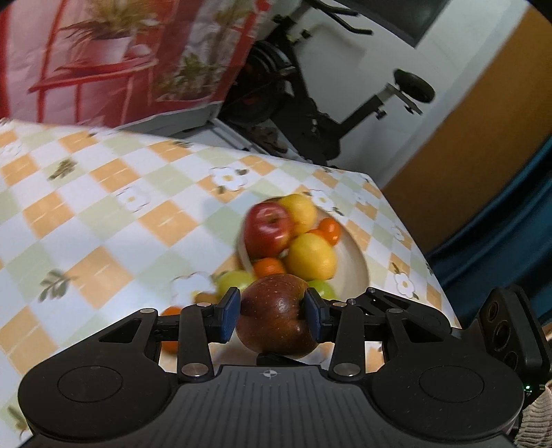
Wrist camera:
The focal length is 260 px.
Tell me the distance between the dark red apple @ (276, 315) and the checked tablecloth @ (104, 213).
About 239 millimeters.

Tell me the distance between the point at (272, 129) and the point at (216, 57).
About 548 millimeters.

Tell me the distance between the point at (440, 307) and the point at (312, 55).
About 1394 millimeters.

